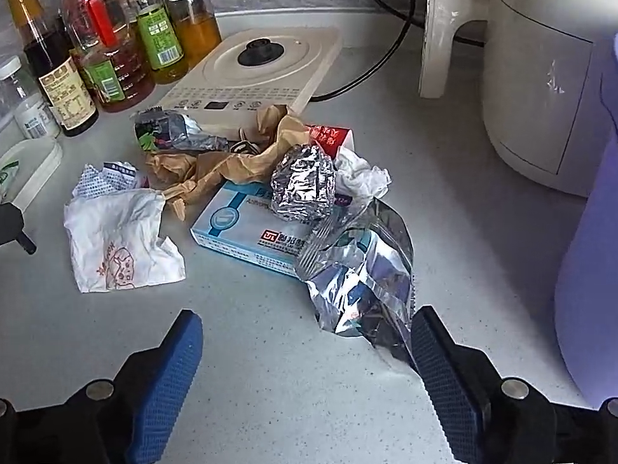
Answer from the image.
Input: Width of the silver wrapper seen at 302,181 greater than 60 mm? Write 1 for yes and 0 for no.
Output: 0
